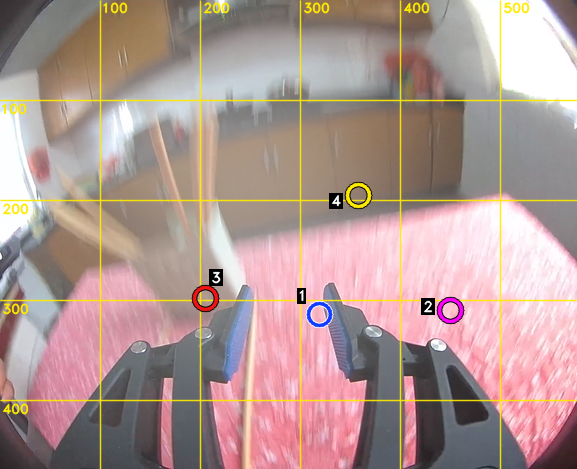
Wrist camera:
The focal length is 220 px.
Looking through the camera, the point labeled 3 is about 266 millimetres away.
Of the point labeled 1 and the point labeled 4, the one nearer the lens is the point labeled 1.
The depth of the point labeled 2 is 219 millimetres.
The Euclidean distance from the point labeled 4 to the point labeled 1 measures 1318 millimetres.
